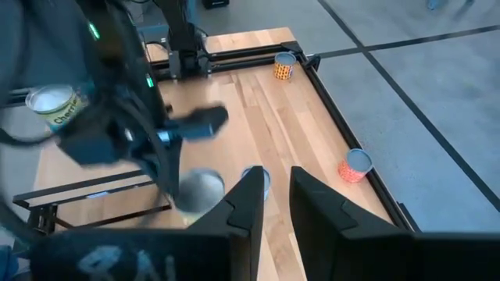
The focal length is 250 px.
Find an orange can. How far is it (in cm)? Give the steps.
Pixel: (356, 165)
Edge pixels: (343, 178), (366, 153)
Size in pixels = √((366 - 343)² + (178 - 153)²) = 34 px
True size ≈ 8.4 cm
Distance from the camera = focal length · true size / size in pixels = 250 · 8.4 / 34 = 61.8 cm
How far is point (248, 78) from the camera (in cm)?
81.5
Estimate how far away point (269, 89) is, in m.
0.79
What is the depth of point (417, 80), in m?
2.16
